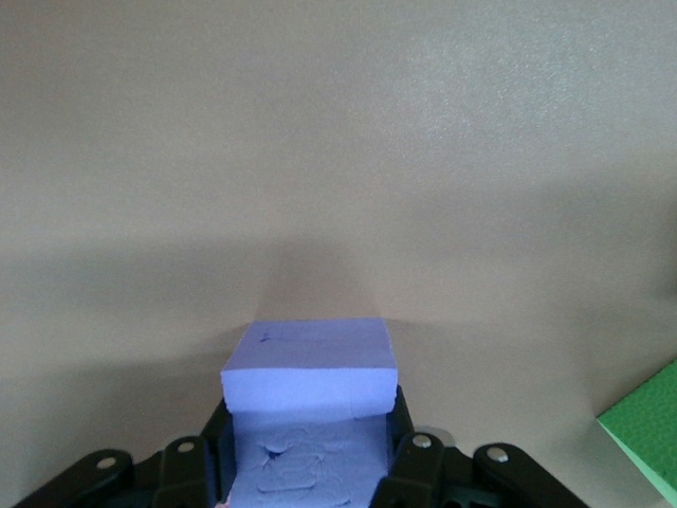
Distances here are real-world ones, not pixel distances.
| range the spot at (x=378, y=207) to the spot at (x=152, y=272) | 10 centimeters |
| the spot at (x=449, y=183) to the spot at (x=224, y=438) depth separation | 5 centimeters |
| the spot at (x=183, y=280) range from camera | 18 centimeters |
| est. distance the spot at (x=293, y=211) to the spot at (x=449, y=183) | 7 centimeters |
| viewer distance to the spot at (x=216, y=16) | 16 centimeters |
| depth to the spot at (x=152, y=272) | 18 centimeters |
